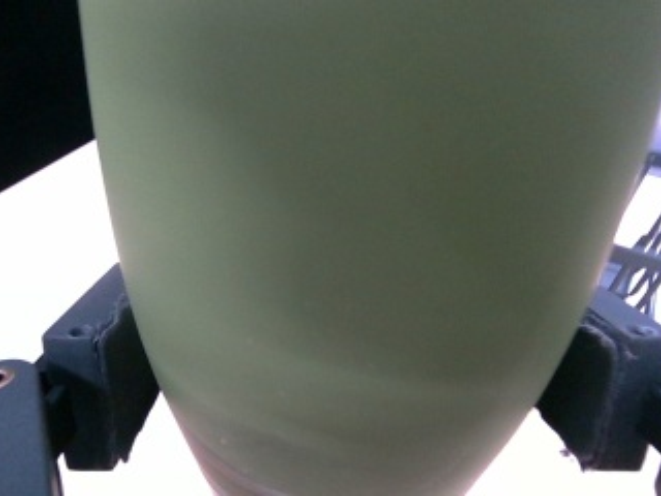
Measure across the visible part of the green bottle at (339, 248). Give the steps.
Actual size ≈ 6.1 cm
Opposite edges: (118, 248), (608, 248)
Apparent size = 608 − 118 = 490 px
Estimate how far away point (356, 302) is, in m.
0.05
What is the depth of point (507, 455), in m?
0.23
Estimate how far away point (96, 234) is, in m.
0.38
